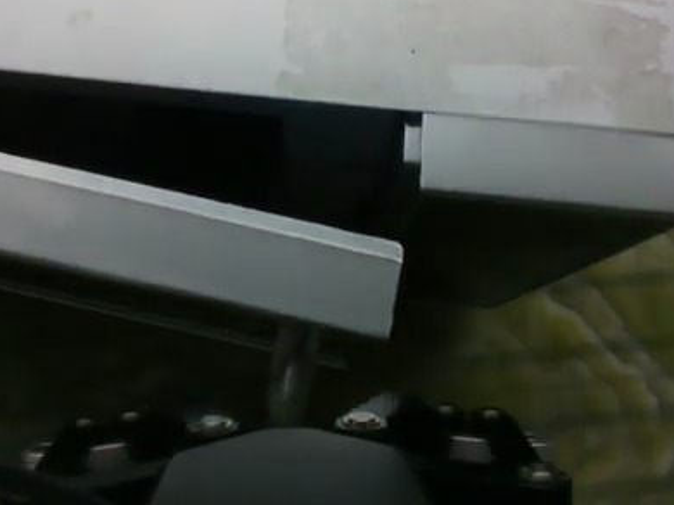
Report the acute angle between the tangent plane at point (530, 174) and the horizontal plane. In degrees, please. 3°
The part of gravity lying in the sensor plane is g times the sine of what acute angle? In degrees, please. 11°
